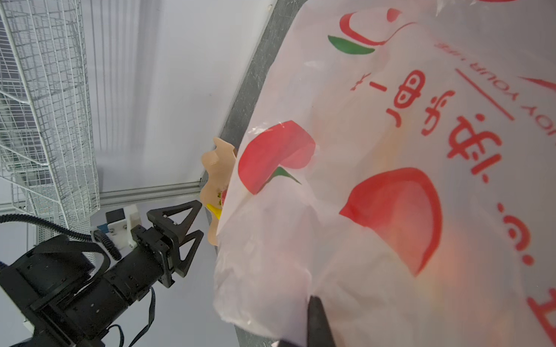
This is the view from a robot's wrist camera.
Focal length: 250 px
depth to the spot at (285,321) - 8.5 cm
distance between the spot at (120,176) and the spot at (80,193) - 25.3 cm
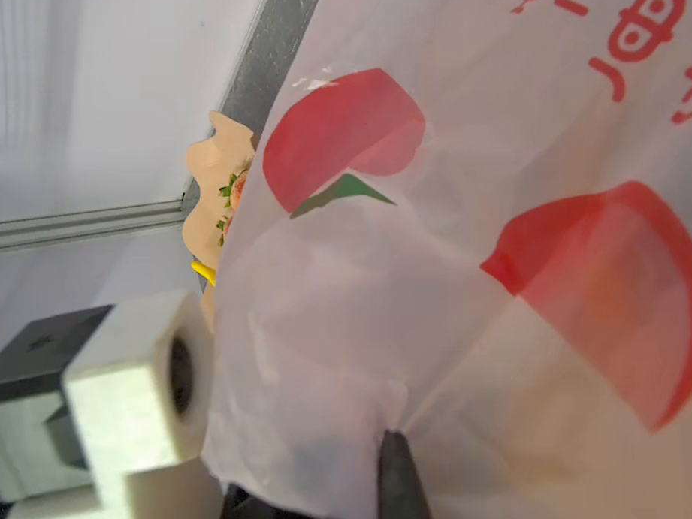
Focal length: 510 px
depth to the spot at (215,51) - 59.4 cm
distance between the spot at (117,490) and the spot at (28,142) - 63.8 cm
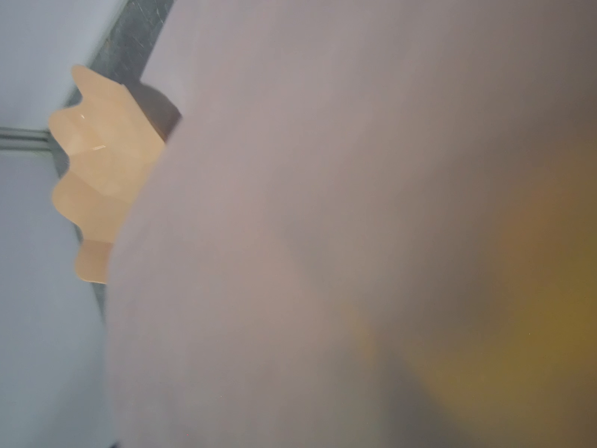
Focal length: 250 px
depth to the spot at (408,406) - 6.6 cm
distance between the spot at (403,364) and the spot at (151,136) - 31.7 cm
